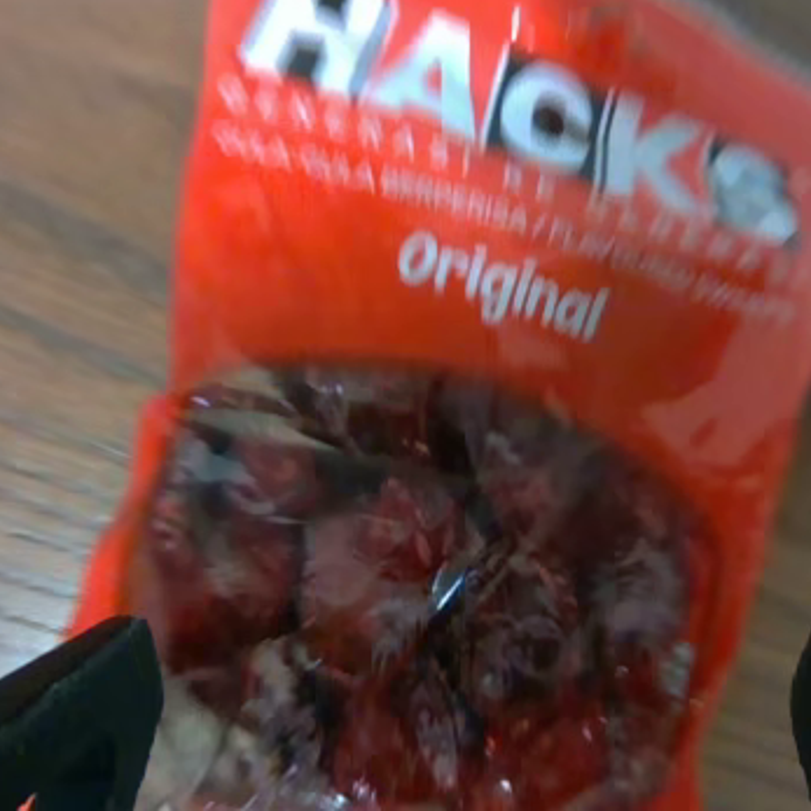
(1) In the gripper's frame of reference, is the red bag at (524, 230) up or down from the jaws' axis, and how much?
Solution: 1.8 in up
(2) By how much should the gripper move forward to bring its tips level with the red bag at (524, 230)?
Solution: 1.5 in
